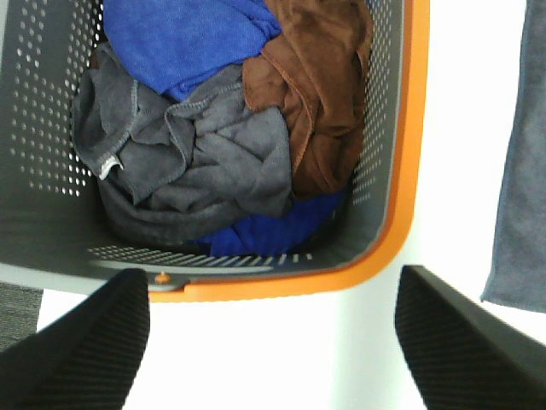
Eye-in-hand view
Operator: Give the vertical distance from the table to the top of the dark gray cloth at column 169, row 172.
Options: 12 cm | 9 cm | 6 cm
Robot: 9 cm
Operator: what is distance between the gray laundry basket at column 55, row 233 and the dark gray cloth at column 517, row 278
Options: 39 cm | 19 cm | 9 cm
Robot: 39 cm
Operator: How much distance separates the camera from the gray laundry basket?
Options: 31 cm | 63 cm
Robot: 31 cm
